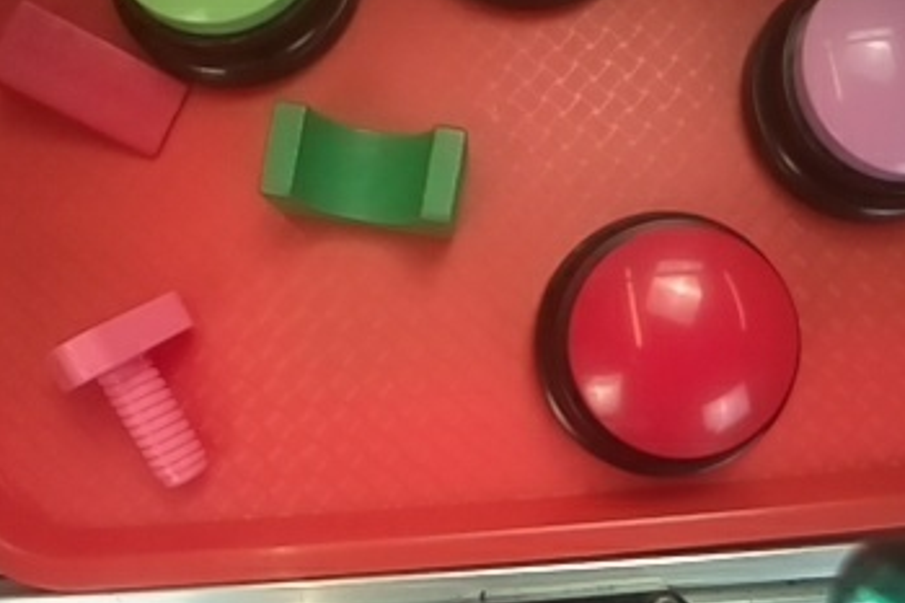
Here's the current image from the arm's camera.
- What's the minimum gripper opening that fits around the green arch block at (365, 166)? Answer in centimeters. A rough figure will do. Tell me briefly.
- 3 cm
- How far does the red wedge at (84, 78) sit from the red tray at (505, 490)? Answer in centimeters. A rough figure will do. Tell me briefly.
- approx 19 cm
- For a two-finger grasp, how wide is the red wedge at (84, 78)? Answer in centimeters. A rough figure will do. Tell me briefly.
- It's about 3 cm across.
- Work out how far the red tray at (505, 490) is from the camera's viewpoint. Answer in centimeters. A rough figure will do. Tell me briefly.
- Estimated at 28 cm.
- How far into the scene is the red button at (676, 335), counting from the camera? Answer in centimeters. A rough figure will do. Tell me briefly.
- It's roughly 26 cm from the lens.
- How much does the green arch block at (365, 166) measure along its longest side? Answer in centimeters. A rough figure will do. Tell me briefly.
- It's 6 cm long.
